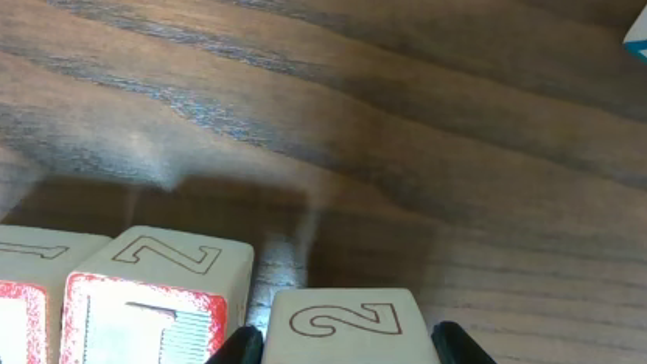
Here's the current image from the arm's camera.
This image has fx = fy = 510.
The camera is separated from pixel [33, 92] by 11.6 cm.
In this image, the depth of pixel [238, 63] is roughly 11.4 cm.
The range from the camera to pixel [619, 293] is 12.3 cm.
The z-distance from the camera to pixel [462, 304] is 12.4 cm.
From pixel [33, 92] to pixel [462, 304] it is 11.2 cm.
